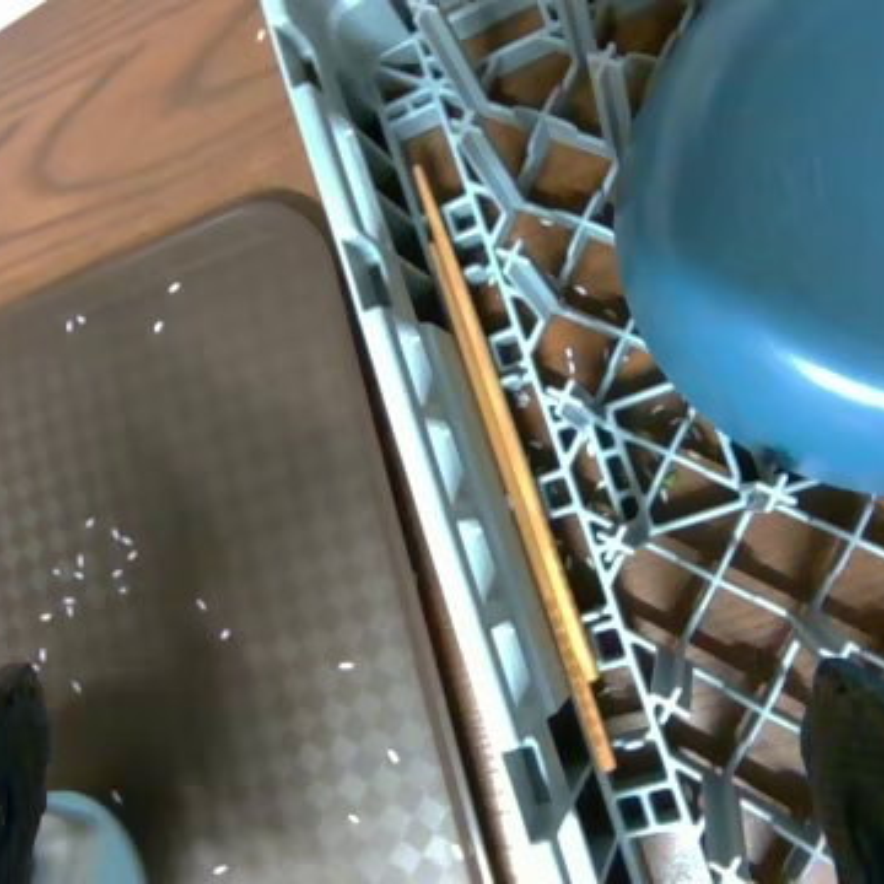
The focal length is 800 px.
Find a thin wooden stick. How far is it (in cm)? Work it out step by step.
Pixel: (573, 647)
Edges: (416, 167), (612, 767)
Span in the image = √((612 - 416)² + (767 - 167)²) = 631 px
Physical span ≈ 27.4 cm
Depth = focal length · physical span / span in the image = 800 · 27.4 / 631 = 34.7 cm
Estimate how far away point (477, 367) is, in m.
0.350
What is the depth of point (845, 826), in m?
0.086
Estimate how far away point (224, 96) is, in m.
0.434
